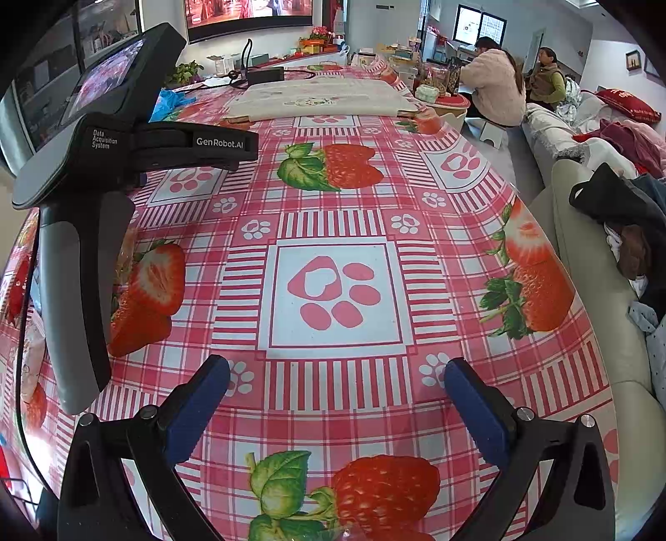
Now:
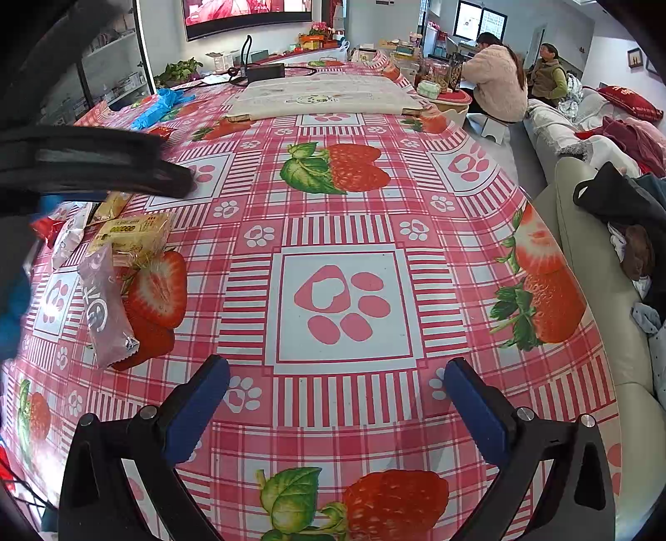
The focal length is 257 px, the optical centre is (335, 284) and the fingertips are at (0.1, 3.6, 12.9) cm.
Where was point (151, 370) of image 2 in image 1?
[148, 355]
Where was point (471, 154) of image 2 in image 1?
[463, 153]
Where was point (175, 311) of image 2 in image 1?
[173, 299]
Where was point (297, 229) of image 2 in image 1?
[292, 223]
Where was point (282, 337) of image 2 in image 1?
[275, 323]
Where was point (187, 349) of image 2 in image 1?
[184, 335]
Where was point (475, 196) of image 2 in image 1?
[466, 192]
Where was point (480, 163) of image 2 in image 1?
[472, 162]
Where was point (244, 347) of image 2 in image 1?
[238, 332]
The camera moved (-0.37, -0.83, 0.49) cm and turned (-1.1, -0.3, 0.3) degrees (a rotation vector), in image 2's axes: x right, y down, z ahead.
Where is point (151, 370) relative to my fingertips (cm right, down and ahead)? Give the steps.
In image 1: (148, 355)
Lens distortion: too large to triangulate
Depth: about 10.6 cm
Right of the camera: about -9.8 cm
Down from the camera: about 4.6 cm
Offset = (right, down, depth) - fingertips = (-9.8, 4.6, 10.6) - (0.1, 3.6, 12.9) = (-9.9, 1.0, -2.3) cm
Would closing now pinch that exact spot? no
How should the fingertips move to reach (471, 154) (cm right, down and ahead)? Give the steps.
In image 1: (463, 153)
Lens distortion: too large to triangulate
Depth: about 18.5 cm
Right of the camera: about 12.1 cm
Down from the camera: about -11.6 cm
Offset = (right, down, depth) - fingertips = (12.1, -11.6, 18.5) - (0.1, 3.6, 12.9) = (12.0, -15.2, 5.6) cm
Would closing now pinch that exact spot? no
